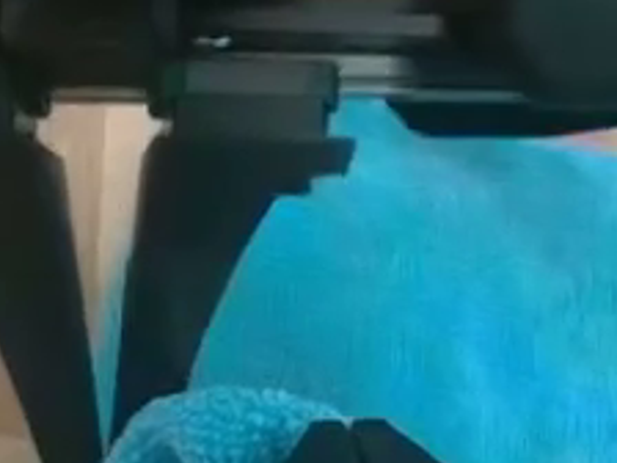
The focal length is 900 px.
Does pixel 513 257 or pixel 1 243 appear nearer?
pixel 1 243

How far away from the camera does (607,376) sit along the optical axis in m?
0.23

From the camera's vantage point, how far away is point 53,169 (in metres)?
0.13

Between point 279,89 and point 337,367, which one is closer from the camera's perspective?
point 279,89

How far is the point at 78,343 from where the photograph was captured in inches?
5.47

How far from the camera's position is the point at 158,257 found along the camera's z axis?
139mm

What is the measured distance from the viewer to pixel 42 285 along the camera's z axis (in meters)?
0.14

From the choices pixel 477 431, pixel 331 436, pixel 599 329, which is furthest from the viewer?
pixel 599 329

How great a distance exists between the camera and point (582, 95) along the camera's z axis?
0.14m

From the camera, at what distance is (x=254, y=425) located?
0.377 feet

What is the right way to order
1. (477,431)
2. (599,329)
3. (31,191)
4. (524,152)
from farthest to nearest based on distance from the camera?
(524,152)
(599,329)
(477,431)
(31,191)

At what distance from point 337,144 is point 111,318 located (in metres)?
0.10

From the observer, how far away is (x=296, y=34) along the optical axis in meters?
0.14

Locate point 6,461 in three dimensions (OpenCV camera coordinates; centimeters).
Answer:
(-6.4, 4.9, 18.4)

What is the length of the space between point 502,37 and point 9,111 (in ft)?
0.23

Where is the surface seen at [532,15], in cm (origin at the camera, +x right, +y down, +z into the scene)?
(3.2, -3.1, 13.2)

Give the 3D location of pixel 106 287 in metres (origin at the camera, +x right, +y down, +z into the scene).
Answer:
(-0.050, 0.014, 0.219)

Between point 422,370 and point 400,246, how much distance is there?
0.04 m

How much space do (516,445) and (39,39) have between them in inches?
5.78

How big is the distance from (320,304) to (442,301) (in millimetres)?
32

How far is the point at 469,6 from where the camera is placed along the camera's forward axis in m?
0.14

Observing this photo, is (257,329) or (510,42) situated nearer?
(510,42)

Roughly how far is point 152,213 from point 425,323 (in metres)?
0.11
